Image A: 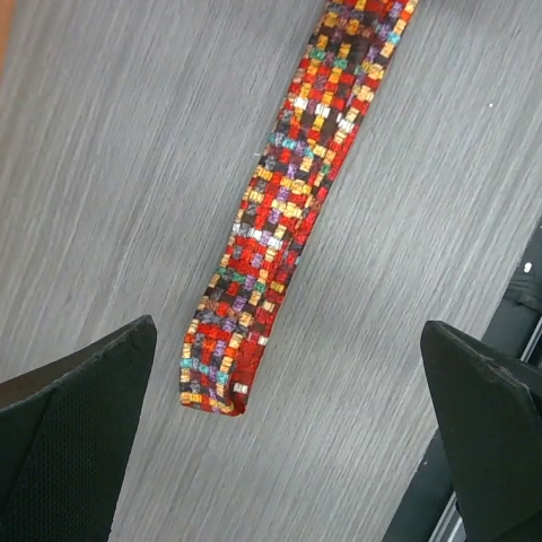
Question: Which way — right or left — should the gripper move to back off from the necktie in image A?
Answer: Left.

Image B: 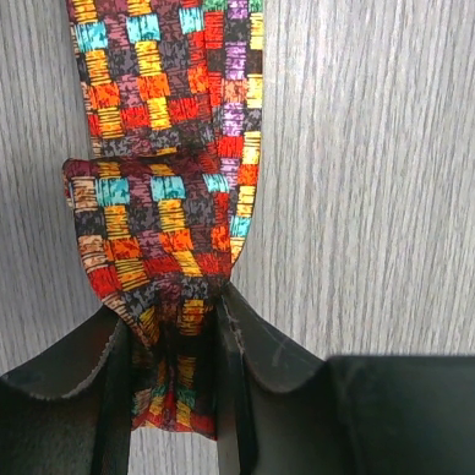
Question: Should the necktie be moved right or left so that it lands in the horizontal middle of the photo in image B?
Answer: Right.

